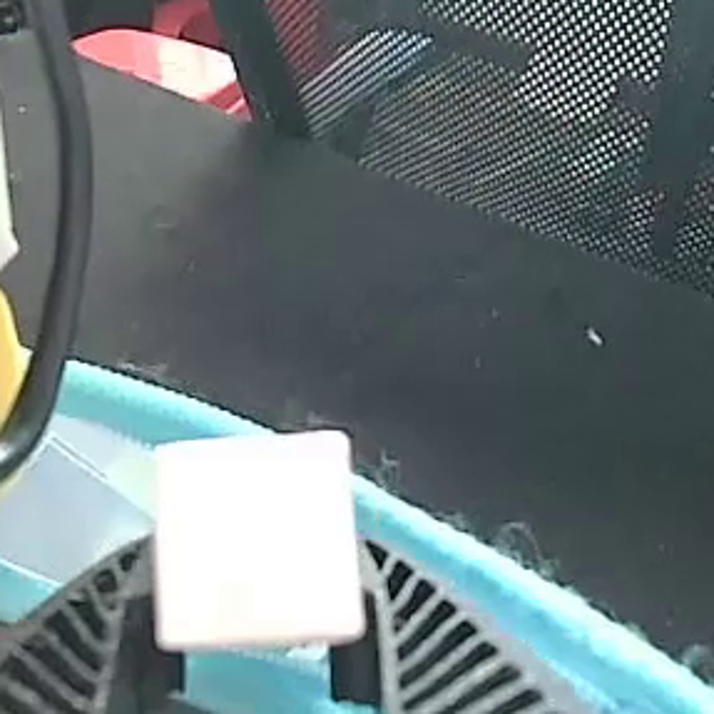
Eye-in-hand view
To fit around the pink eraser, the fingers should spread 0.8 inches.
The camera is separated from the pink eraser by 4.6 inches.
